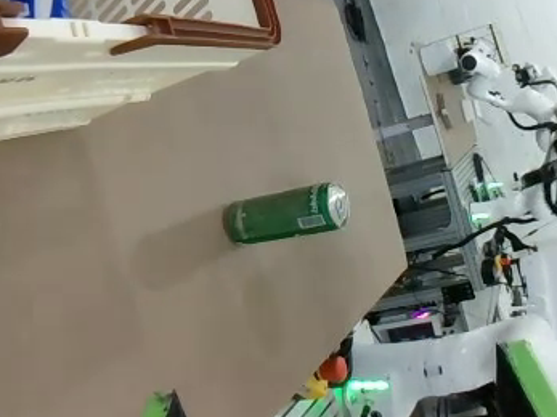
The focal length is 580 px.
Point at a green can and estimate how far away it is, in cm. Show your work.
Position in the image: (317, 209)
Opposite edges: (224, 227), (349, 203)
Size in pixels = √((349 − 224)² + (227 − 203)²) = 127 px
True size ≈ 14.7 cm
Distance from the camera = focal length × true size / size in pixels = 580 × 14.7 / 127 = 67.1 cm
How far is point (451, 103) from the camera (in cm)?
274.5
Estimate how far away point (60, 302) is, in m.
0.414
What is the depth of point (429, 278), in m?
2.862
